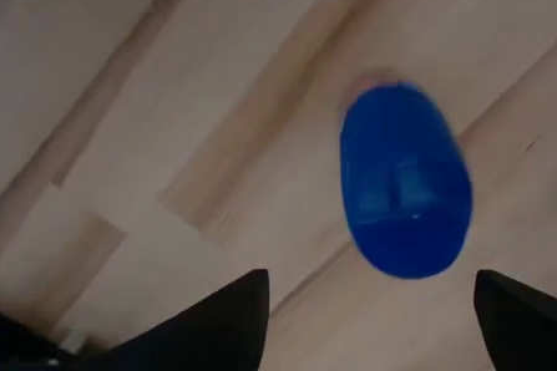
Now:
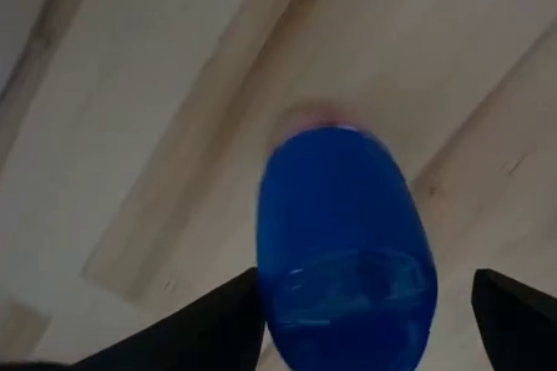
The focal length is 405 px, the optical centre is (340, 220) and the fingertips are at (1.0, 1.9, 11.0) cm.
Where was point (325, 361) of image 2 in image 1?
[390, 249]
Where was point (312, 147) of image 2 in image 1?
[382, 100]
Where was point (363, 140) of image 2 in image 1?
[419, 96]
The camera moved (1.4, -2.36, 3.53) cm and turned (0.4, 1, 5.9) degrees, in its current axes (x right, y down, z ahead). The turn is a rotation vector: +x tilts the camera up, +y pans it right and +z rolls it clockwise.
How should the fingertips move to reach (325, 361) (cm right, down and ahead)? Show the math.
In image 1: (390, 249)
Lens distortion: small
Corrected for the turn = (390, 249) rotated by (-0.4, -1, -5.9) degrees = (386, 247)
Parallax in y = 247 - 361 = -114 px
Pixels from centre = 247 - 220 = 27 px
Depth = (focal length * move down - pixels from centre * move ahead) / parallax = (405 * (-2.36) - 27 * 3.53) / (-114) = (-955.8 - 95.31) / (-114) = -1051.11 / (-114) = 9.2 cm
Right of the camera = (x - centre x) * depth / focal length = (325 - 340) * 9.2 / 405 = -0.3 cm
Down from the camera = (y - centre y) * depth / focal length = (361 - 220) * 9.2 / 405 = 3.2 cm
Offset = (right, down, depth) - fingertips = (-0.3, 3.2, 9.2) - (1.0, 1.9, 11.0) = (-1.3, 1.3, -1.8) cm
Between the fingers? yes
